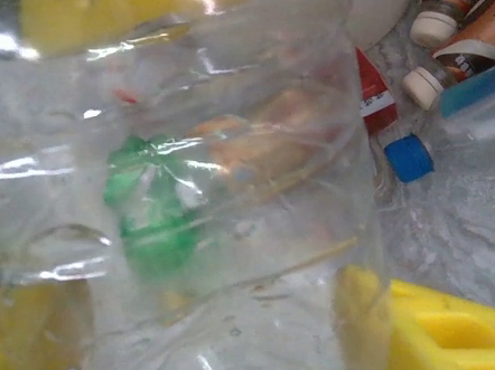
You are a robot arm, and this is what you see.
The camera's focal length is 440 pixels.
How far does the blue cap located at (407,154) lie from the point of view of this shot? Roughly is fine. It's about 0.30 m away.
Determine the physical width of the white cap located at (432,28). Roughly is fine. Around 0.03 m across.
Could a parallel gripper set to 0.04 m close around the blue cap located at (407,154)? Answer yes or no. yes
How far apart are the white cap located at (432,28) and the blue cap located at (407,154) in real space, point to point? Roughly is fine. Looks like 0.11 m.
